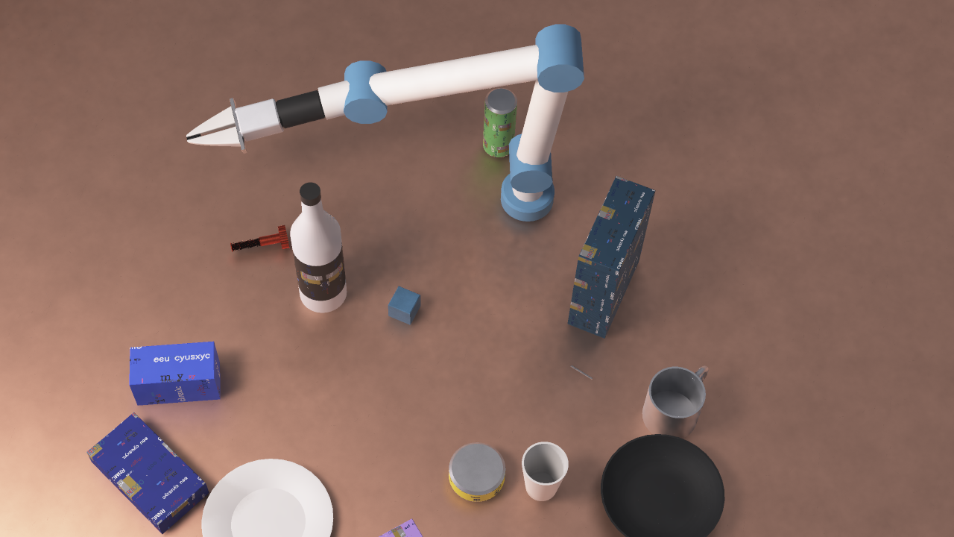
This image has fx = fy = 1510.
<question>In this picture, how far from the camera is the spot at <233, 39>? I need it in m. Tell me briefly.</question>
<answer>2.70 m or so.</answer>
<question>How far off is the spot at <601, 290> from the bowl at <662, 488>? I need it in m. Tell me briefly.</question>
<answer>Around 0.31 m, point to point.</answer>
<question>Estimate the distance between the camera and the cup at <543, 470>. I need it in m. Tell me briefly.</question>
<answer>2.29 m, roughly.</answer>
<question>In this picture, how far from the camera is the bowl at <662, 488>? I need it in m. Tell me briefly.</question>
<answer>Approximately 2.29 m.</answer>
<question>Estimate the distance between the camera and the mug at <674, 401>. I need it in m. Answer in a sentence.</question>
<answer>Its depth is about 2.36 m.</answer>
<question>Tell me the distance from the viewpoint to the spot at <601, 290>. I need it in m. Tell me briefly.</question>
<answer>Around 2.30 m.</answer>
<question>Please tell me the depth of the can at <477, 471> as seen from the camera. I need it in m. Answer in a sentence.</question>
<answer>The can at <477, 471> sits about 2.26 m away.</answer>
